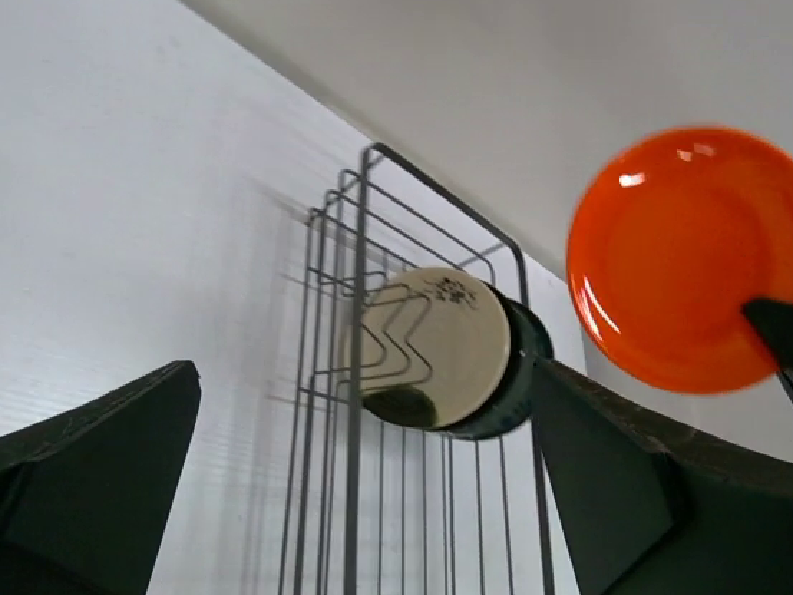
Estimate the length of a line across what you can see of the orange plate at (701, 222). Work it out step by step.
Actual span ≈ 14.6 cm
Opposite edges: (614, 361), (784, 154)
Span in the image = √((784 − 614)² + (361 − 154)²) = 268 px
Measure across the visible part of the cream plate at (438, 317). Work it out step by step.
Actual span ≈ 14.5 cm
Opposite edges: (435, 268), (435, 427)
Span in the image = 427 − 268 = 159 px
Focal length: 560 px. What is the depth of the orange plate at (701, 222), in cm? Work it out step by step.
Distance from the camera = focal length × actual span / span in the image = 560 × 14.6 / 268 = 30.5 cm
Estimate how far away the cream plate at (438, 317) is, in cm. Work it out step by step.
Distance from the camera = focal length × actual span / span in the image = 560 × 14.5 / 159 = 51.1 cm
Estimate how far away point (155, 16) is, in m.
0.46
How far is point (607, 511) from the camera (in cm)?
9.7
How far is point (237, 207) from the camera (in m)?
0.48
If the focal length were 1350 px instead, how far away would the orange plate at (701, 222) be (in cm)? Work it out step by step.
Distance from the camera = focal length × actual span / span in the image = 1350 × 14.6 / 268 = 73.5 cm
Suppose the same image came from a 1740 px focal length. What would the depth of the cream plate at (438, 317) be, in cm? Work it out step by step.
Distance from the camera = focal length × actual span / span in the image = 1740 × 14.5 / 159 = 158.7 cm
